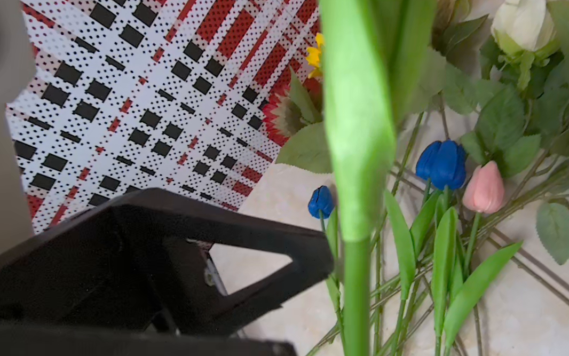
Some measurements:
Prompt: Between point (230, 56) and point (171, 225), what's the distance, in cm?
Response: 47.7 cm.

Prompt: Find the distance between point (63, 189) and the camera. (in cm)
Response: 57.1 cm.

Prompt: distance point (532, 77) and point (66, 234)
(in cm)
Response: 38.1 cm.

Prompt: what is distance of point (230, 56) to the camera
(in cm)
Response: 58.1 cm.

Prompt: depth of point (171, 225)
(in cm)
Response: 14.2 cm.

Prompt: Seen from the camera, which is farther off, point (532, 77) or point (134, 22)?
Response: Point (134, 22).

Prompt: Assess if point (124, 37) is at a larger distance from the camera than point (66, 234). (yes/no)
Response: Yes.

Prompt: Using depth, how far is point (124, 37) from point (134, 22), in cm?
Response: 2.1 cm.

